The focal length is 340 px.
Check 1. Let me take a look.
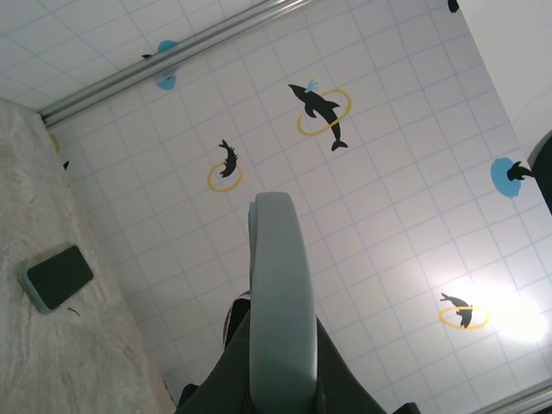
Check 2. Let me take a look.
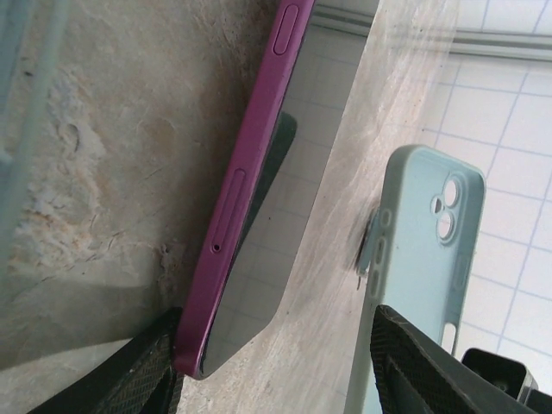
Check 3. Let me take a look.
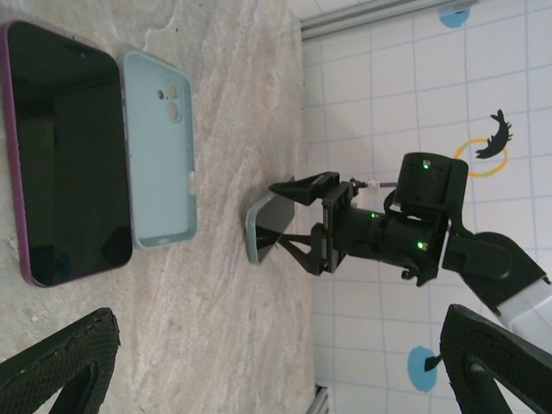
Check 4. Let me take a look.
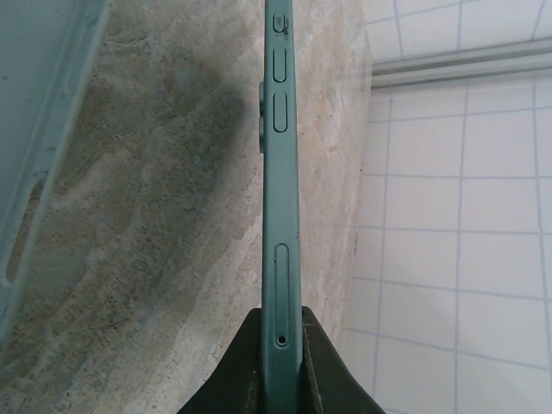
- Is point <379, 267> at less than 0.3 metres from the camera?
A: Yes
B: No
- B
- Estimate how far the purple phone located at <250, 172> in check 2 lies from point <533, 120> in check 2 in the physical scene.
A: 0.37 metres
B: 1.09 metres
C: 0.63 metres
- C
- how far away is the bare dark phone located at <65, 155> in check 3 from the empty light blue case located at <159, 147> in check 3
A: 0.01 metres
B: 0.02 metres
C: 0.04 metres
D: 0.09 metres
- D
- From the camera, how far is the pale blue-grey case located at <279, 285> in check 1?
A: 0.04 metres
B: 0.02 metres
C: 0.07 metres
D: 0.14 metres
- C
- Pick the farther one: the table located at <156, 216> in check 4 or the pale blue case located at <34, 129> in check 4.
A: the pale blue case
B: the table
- B
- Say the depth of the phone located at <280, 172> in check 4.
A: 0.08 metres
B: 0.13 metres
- A
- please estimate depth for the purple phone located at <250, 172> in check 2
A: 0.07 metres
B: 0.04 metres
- A
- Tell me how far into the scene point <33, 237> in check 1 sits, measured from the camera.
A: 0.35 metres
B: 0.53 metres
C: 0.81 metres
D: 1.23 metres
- B
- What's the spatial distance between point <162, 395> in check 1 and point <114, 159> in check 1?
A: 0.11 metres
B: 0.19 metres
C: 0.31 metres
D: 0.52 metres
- D
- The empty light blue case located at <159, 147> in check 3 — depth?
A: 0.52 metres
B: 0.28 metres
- B
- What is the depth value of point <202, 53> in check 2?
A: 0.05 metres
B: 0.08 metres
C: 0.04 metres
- B
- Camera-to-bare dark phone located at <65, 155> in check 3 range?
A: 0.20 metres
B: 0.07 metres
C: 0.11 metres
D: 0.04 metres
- A
